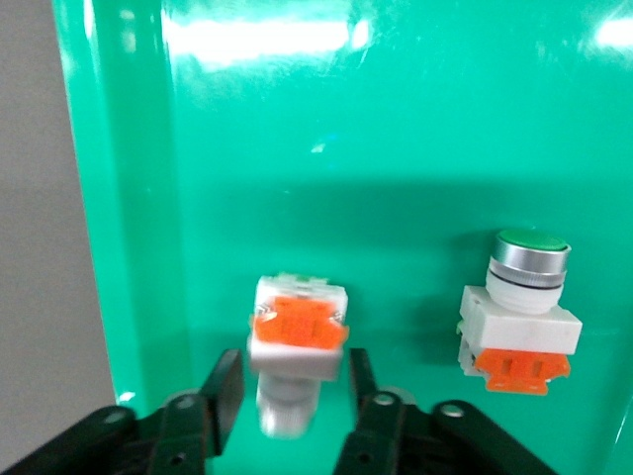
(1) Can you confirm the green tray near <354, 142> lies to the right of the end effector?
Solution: Yep
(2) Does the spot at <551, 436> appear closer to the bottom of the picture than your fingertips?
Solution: Yep.
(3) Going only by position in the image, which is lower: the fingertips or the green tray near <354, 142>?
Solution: The fingertips are lower in the image.
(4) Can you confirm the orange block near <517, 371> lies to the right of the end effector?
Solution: Yep
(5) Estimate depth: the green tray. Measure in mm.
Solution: In this image, the depth of the green tray is roughly 156 mm.
